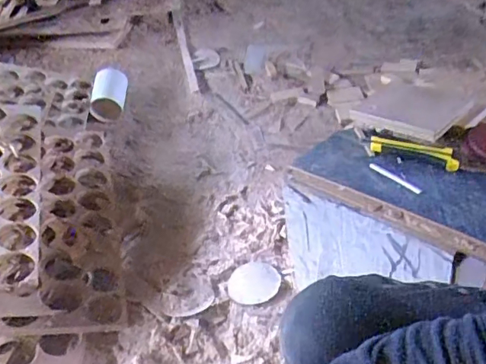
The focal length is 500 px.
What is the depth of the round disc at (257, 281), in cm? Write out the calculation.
Edges: (227, 283), (281, 283)
True size ≈ 10.1 cm
Apparent size = 281 - 227 = 54 px
Distance from the camera = focal length * true size / apparent size = 500 * 10.1 / 54 = 93.5 cm
